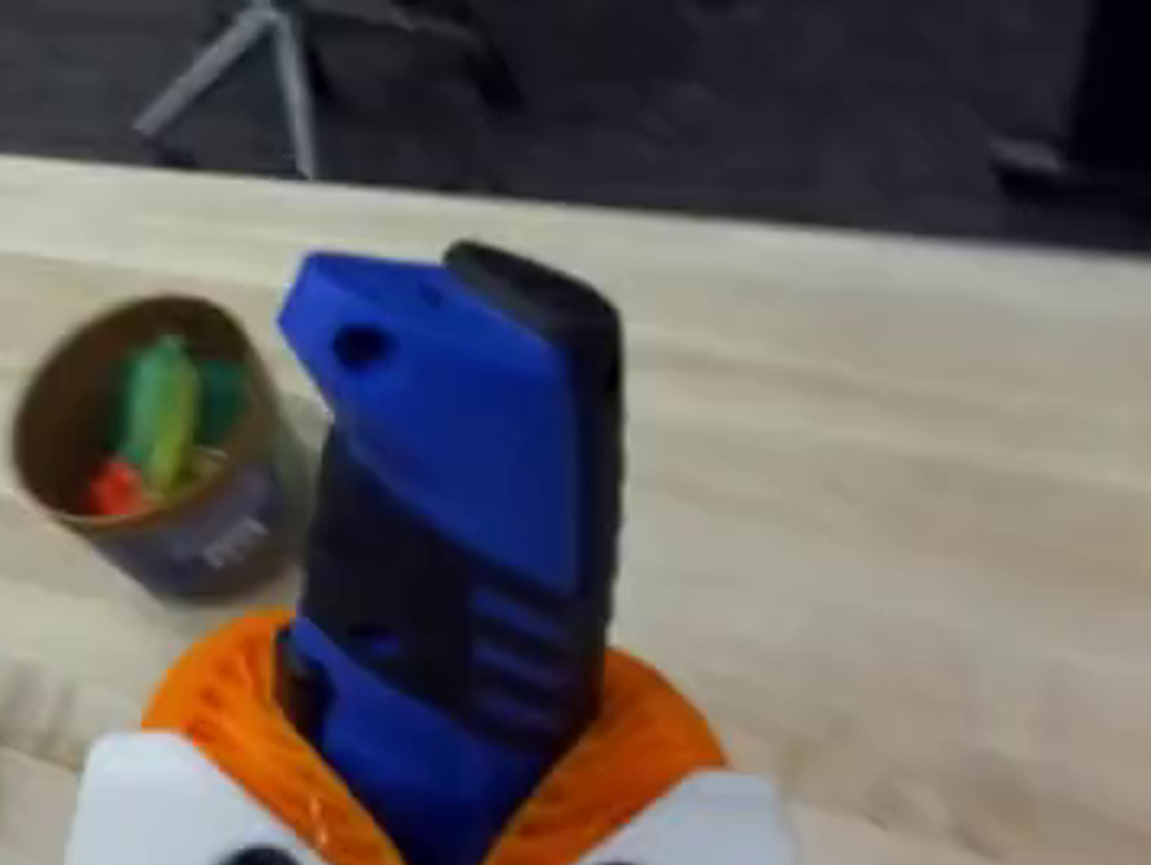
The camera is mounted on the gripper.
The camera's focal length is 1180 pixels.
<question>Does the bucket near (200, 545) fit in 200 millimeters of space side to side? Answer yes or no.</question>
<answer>Yes.</answer>
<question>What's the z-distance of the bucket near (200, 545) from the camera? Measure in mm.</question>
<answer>586</answer>
